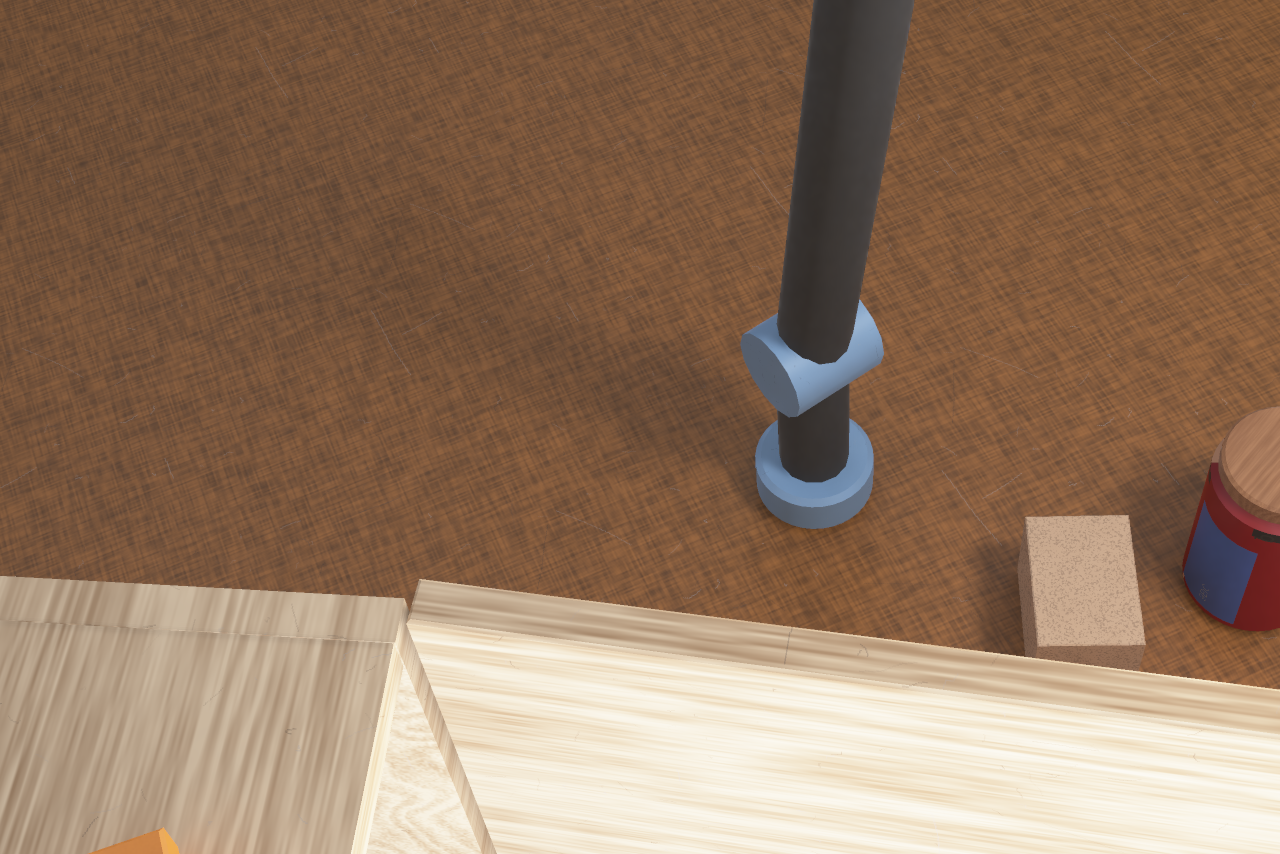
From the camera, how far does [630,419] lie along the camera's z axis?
1.325 m

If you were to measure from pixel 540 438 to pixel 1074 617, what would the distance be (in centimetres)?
39.2

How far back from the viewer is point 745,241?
140.7cm

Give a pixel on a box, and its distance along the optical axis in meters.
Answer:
(1080,591), 1.146 meters

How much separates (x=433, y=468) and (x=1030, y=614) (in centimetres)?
42.0

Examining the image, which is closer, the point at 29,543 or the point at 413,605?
the point at 413,605

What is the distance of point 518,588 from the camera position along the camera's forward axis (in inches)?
49.48

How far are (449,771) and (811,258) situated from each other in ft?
1.690

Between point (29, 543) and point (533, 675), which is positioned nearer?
point (533, 675)

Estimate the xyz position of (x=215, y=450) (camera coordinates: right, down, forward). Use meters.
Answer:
(-0.299, 0.017, 1.342)

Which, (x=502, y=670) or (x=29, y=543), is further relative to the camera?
(x=29, y=543)

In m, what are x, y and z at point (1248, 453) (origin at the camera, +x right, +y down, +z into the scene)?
(0.352, 0.015, 1.103)

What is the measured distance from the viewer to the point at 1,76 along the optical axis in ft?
5.170

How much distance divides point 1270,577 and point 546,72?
70.3 cm

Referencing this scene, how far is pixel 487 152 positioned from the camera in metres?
1.480

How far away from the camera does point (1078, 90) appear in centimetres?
146.2

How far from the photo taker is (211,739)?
500 millimetres

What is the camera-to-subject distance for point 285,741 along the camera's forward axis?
0.498m
